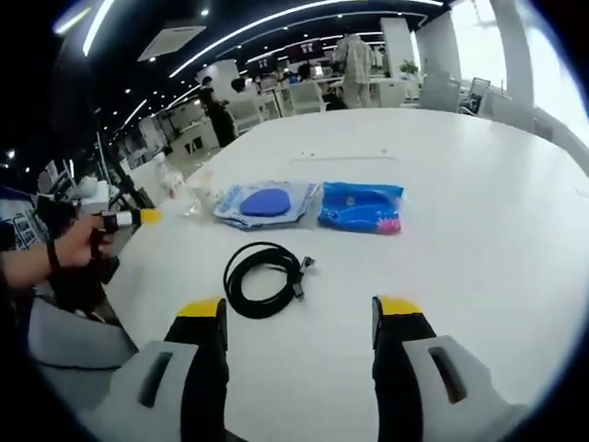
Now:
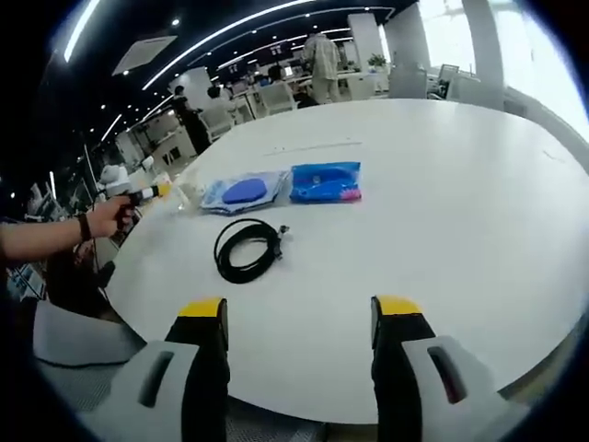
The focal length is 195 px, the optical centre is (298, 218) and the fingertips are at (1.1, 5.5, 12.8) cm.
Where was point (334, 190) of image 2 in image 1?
[370, 217]
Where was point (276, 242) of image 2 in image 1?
[297, 277]
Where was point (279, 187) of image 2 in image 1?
[306, 206]
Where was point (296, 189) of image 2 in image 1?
[326, 210]
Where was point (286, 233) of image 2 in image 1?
[311, 266]
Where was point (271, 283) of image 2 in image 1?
[288, 324]
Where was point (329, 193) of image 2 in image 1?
[364, 221]
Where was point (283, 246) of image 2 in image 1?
[305, 281]
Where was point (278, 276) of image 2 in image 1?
[297, 318]
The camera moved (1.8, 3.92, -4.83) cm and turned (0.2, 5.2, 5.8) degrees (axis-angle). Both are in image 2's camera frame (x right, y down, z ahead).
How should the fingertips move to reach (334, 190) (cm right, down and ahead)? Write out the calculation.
Same point in image 1: (370, 217)
Lens distortion: small
Corrected for the turn = (370, 217) rotated by (-0.2, -5.2, -5.8) degrees = (350, 212)
Disparity in y = 212 - 190 = 22 px
Pixels from centre = 212 - 218 = -6 px
Depth = (focal length * move down - pixels from centre * move ahead) / disparity = (195 * 3.92 - (-6) * (-4.83)) / 22 = (764.4 - 28.98) / 22 = 735.42 / 22 = 33.4 cm
Right of the camera ≈ 6.4 cm
Down from the camera ≈ -4.9 cm
Offset = (right, down, depth) - fingertips = (6.4, -4.9, 33.4) - (1.1, 5.5, 12.8) = (5.3, -10.4, 20.6) cm
Between the fingers? no
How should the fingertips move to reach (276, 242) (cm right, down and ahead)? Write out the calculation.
Same point in image 1: (297, 277)
Lens distortion: small
Corrected for the turn = (297, 277) rotated by (-0.2, -5.2, -5.8) degrees = (285, 279)
Disparity in y = 279 - 242 = 37 px
Pixels from centre = 279 - 218 = 61 px
Depth = (focal length * move down - pixels from centre * move ahead) / disparity = (195 * 3.92 - 61 * (-4.83)) / 37 = (764.4 - (-294.63)) / 37 = 1059.03 / 37 = 28.6 cm
Right of the camera = (x - centre x) * depth / focal length = (276 - 298) * 28.6 / 195 = -3.2 cm
Down from the camera = (y - centre y) * depth / focal length = (242 - 218) * 28.6 / 195 = 3.5 cm
Offset = (right, down, depth) - fingertips = (-3.2, 3.5, 28.6) - (1.1, 5.5, 12.8) = (-4.3, -2.0, 15.8) cm
Between the fingers? no
